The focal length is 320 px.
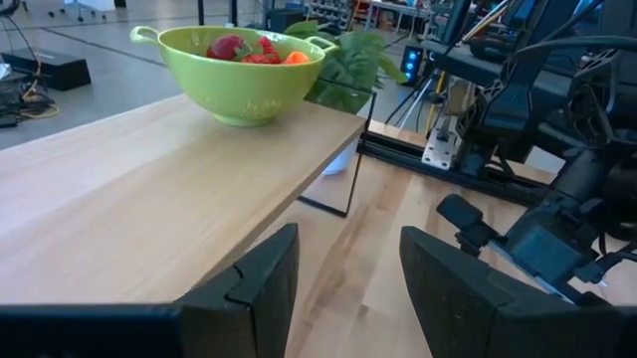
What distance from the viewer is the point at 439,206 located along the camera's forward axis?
33.5 cm

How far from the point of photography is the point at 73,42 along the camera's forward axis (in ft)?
12.245

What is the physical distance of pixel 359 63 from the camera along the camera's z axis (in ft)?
1.311

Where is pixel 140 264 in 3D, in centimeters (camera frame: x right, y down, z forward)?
(-9.3, 4.2, 16.5)

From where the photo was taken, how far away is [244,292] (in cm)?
6.2

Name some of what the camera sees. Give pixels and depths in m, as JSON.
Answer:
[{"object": "basket", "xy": [244, 69], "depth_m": 0.243}]

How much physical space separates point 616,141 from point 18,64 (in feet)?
12.147

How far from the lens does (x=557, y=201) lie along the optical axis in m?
0.288

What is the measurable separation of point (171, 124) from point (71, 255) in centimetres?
16.0

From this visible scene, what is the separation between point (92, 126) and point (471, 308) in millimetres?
316

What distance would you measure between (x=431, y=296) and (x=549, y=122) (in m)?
0.799

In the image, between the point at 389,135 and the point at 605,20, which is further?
the point at 389,135

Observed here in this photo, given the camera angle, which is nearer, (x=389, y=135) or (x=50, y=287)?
(x=50, y=287)

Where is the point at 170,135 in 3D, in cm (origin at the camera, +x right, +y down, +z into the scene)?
(-13.1, -4.0, 28.0)

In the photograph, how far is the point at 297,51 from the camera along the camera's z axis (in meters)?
0.347

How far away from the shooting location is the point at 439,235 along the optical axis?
446 mm

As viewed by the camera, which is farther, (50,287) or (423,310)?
(50,287)

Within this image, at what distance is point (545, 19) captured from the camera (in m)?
0.418
